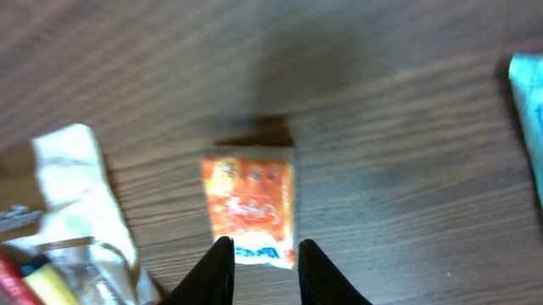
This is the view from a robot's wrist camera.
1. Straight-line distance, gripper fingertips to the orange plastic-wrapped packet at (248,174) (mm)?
62 mm
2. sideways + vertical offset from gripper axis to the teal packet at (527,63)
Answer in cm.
Right 12.0 cm, up 5.5 cm
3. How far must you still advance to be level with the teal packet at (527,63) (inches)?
2.5 in
